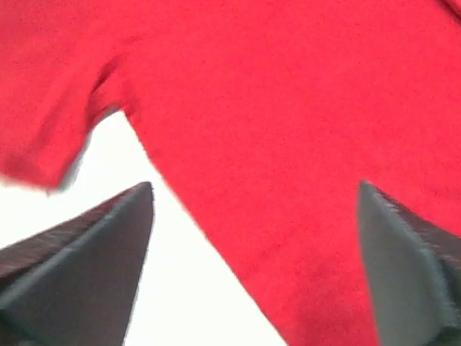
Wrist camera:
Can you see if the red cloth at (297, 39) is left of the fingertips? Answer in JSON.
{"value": false}
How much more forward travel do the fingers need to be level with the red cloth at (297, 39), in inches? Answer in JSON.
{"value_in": 8.2}
